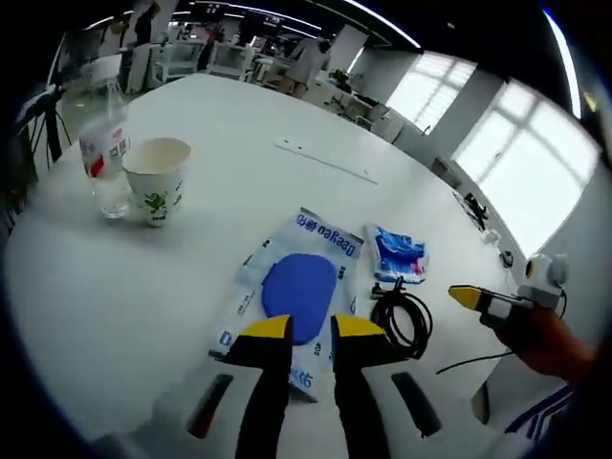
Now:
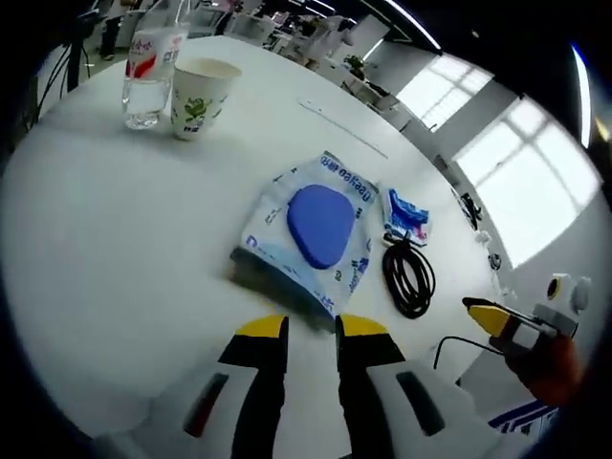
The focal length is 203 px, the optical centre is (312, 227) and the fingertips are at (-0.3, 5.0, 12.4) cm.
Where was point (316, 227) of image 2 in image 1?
[293, 303]
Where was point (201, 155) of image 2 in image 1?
[173, 240]
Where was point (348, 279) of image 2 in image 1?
[328, 351]
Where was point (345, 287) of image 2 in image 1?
[324, 360]
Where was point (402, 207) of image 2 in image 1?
[393, 250]
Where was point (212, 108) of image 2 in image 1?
[171, 197]
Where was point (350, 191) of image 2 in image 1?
[331, 249]
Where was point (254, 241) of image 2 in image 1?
[229, 336]
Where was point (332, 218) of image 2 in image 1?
[310, 287]
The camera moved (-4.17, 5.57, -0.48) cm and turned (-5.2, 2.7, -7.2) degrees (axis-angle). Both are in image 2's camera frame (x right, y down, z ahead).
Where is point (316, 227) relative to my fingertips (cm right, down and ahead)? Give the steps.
In image 1: (293, 303)
Lens distortion: too large to triangulate
Depth by eye ≈ 20.0 cm
Right of the camera = (x - centre x) × depth / focal length = (316 - 312) × 20.0 / 203 = 0.4 cm
Down from the camera = (y - centre y) × depth / focal length = (227 - 227) × 20.0 / 203 = 0.0 cm
From the fingertips = (right, down, depth) - fingertips = (0.4, 0.0, 20.0) - (-0.3, 5.0, 12.4) = (0.7, -5.0, 7.6) cm
Is that point where the fingertips would close? no
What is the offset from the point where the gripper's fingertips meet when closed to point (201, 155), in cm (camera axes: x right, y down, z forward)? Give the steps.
In image 1: (173, 240)
Lens distortion: too large to triangulate
Depth by eye ≈ 18.0 cm
Right of the camera ≈ -11.7 cm
Down from the camera ≈ -7.6 cm
From the fingertips = (right, down, depth) - fingertips = (-11.7, -7.6, 18.0) - (-0.3, 5.0, 12.4) = (-11.4, -12.6, 5.6) cm
Is that point where the fingertips would close? no
